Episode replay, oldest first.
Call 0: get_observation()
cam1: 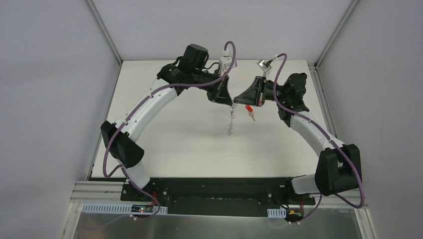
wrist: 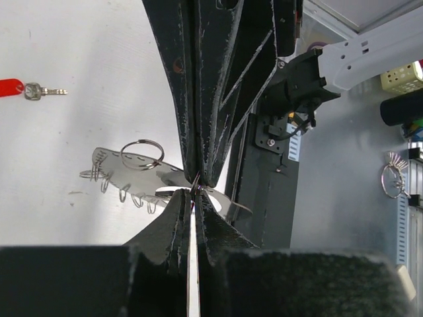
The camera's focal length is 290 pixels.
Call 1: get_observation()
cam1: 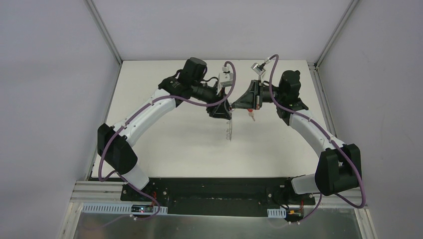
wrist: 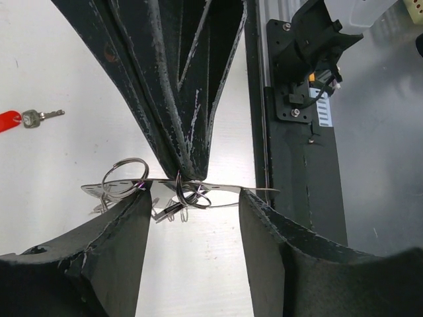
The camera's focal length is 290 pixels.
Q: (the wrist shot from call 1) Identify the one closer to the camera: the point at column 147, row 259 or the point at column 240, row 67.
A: The point at column 147, row 259.
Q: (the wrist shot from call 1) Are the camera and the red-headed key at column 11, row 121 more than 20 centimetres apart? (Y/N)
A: Y.
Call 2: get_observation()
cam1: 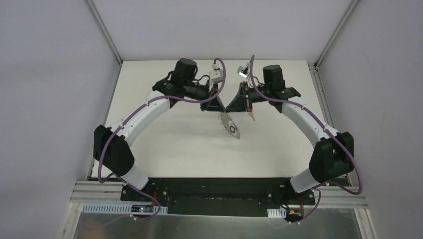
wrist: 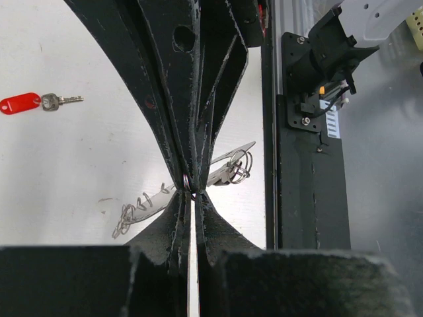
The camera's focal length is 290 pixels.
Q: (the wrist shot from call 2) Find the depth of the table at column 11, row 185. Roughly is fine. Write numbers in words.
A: Thirty-three centimetres.
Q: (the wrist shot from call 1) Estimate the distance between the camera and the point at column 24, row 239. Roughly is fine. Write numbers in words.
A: Thirty-three centimetres.
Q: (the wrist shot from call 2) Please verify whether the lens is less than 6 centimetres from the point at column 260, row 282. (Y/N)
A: Y.
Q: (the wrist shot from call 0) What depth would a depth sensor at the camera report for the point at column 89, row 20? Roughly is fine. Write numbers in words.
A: Forty-three centimetres.
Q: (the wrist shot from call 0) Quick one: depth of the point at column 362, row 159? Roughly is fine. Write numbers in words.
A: Sixty-eight centimetres.
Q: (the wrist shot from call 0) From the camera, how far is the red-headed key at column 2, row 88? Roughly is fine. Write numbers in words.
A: Thirty-six centimetres.
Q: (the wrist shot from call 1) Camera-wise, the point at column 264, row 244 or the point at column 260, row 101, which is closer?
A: The point at column 264, row 244.
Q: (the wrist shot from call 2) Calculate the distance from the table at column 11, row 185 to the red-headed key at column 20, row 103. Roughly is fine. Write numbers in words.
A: Eleven centimetres.
